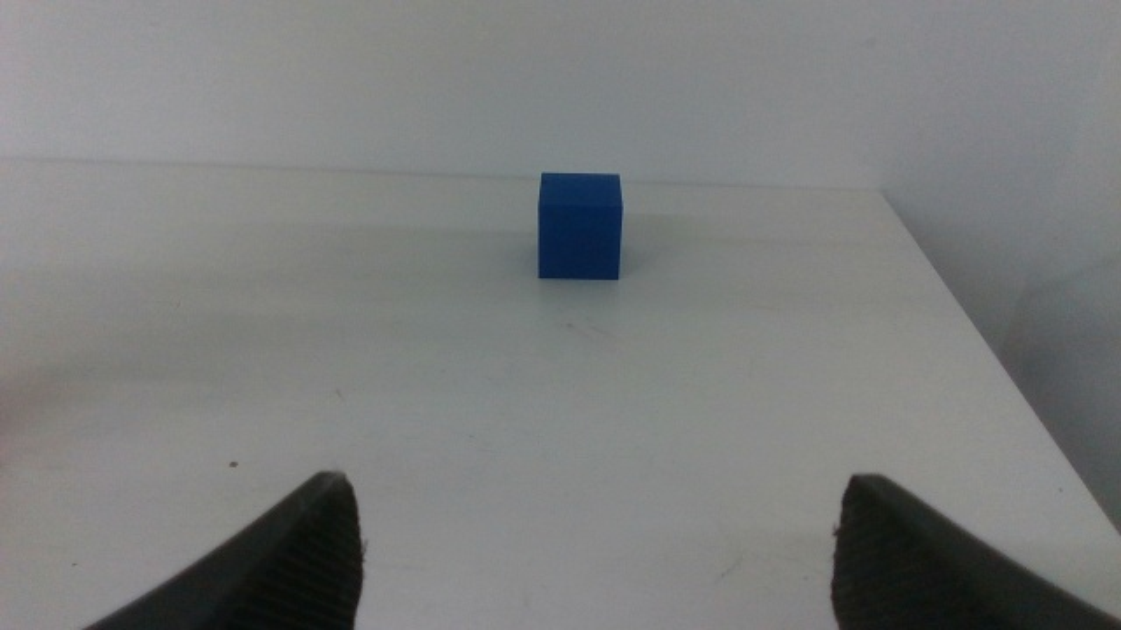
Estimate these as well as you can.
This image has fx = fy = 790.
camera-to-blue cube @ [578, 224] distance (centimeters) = 47
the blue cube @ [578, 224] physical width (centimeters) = 5
